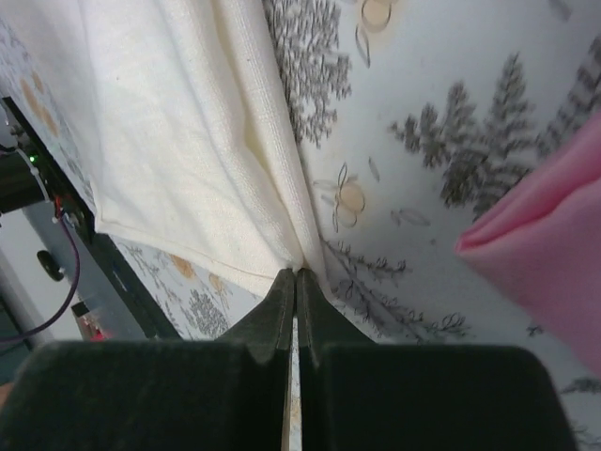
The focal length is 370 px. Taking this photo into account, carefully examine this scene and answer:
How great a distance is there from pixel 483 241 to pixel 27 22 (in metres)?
0.323

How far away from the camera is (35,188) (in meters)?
0.411

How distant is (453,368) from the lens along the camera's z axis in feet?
0.108

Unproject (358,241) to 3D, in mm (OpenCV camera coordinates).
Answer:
(20, 4, 126)

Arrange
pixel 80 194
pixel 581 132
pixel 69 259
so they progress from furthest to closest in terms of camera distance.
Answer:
pixel 69 259 > pixel 80 194 > pixel 581 132

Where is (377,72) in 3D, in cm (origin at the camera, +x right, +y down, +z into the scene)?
(2.0, -4.1, 9.5)

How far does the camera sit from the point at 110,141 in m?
0.223

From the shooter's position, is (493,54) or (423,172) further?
(423,172)

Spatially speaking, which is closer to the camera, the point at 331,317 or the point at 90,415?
the point at 90,415

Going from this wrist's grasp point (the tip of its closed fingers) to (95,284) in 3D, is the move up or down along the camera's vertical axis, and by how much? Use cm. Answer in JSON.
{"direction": "down", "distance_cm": 6.5}

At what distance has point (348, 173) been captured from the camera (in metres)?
0.116

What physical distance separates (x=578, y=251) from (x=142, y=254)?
1.011ft

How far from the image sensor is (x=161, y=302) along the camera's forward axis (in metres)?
0.336

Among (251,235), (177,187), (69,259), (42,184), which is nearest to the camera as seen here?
(251,235)

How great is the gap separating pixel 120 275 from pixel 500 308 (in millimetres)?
401

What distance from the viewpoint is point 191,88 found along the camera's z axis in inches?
5.71

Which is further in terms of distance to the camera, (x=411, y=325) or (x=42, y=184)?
(x=42, y=184)

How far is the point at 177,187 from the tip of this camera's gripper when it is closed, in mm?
87

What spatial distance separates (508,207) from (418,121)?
0.031 metres

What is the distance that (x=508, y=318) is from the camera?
9.9 centimetres

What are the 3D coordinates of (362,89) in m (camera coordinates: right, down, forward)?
(0.017, -0.038, 0.100)

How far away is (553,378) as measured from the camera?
97 millimetres

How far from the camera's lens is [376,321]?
137mm

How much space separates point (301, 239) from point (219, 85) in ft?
0.202

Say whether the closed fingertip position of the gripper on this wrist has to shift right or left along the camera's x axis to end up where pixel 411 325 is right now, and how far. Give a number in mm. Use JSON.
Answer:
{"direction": "right", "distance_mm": 39}

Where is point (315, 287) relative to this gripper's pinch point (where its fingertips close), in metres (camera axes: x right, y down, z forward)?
(0.006, -0.001, -0.030)

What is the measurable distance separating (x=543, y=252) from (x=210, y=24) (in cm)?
11.6
